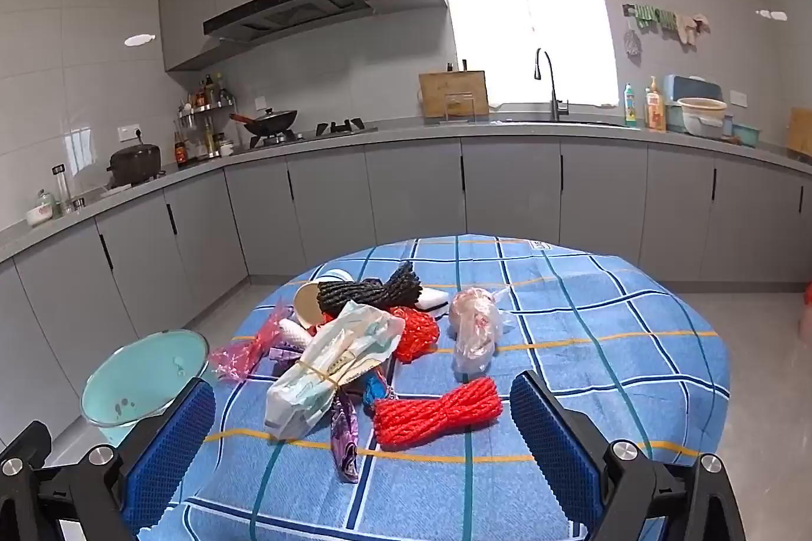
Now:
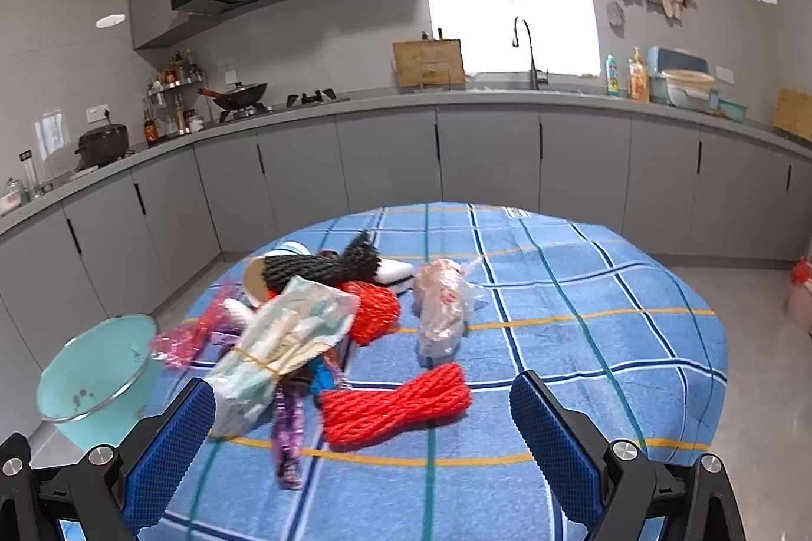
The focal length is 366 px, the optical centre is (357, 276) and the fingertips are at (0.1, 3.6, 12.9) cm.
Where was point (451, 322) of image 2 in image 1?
[484, 342]
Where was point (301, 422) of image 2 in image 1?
[356, 426]
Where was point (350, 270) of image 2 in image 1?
[395, 296]
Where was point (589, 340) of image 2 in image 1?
[602, 359]
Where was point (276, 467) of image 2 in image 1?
[336, 464]
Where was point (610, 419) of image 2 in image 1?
[619, 425]
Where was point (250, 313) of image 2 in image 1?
[304, 332]
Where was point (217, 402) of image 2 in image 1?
[280, 407]
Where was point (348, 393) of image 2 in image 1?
[398, 402]
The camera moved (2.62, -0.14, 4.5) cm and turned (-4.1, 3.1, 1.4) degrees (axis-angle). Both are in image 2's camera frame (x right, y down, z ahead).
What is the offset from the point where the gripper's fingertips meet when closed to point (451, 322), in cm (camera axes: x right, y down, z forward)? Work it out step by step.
Match in image 1: (484, 342)
Lens distortion: too large to triangulate
Depth ~ 29.3 cm
Right of the camera ~ 7.7 cm
Down from the camera ~ 3.7 cm
Offset = (right, down, depth) - fingertips = (7.7, 3.7, 29.3) - (0.1, 3.6, 12.9) = (7.6, 0.1, 16.4) cm
Would the fingertips close on that exact spot? no
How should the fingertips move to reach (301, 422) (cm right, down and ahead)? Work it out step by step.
Match in image 1: (356, 426)
Lens distortion: too large to triangulate
Depth ~ 24.5 cm
Right of the camera ~ -4.0 cm
Down from the camera ~ 10.4 cm
Offset = (right, down, depth) - fingertips = (-4.0, 10.4, 24.5) - (0.1, 3.6, 12.9) = (-4.1, 6.8, 11.6) cm
Would the fingertips close on that exact spot? no
